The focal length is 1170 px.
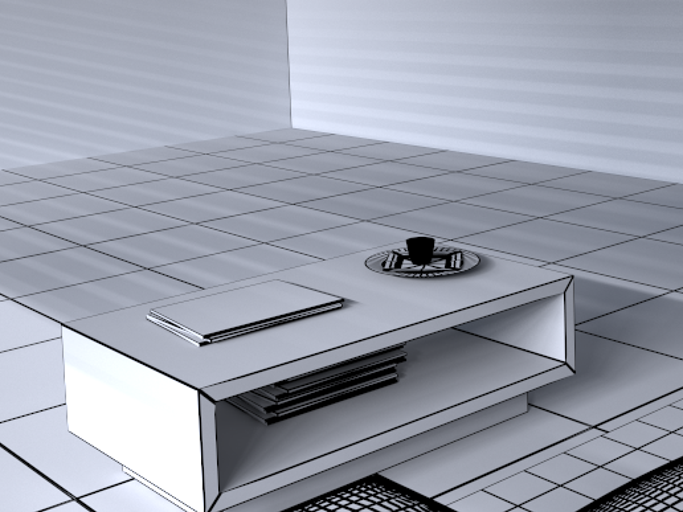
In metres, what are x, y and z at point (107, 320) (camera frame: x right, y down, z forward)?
(-0.59, 0.16, 3.01)

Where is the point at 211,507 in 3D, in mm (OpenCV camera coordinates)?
(-274, 525, 2587)

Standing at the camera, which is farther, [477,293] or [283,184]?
[283,184]

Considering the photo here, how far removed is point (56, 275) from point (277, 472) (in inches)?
102

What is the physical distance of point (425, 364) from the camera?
331 centimetres

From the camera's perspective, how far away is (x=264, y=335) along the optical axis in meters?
2.84

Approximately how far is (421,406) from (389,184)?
373 cm

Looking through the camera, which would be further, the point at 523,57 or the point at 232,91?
the point at 232,91

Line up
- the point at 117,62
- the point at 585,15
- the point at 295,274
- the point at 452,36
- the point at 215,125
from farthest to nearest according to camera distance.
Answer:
the point at 215,125 → the point at 117,62 → the point at 452,36 → the point at 585,15 → the point at 295,274

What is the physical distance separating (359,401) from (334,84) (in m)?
5.74

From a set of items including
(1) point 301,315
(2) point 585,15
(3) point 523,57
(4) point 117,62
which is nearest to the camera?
(1) point 301,315

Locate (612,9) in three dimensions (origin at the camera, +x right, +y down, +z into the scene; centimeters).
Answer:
(154, -139, 645)

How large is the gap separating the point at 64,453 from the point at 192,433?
797 mm

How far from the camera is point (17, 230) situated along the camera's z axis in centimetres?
589

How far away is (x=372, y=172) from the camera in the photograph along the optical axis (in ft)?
23.1

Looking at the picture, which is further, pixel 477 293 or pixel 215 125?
pixel 215 125

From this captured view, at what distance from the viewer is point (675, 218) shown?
5527mm

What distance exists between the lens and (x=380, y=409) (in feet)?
9.87

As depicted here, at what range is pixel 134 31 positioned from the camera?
8.10 meters

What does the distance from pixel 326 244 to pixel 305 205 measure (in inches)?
34.5

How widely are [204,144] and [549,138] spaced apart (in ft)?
8.69

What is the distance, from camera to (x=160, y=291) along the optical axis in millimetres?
4699

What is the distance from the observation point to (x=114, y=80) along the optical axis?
26.5 feet
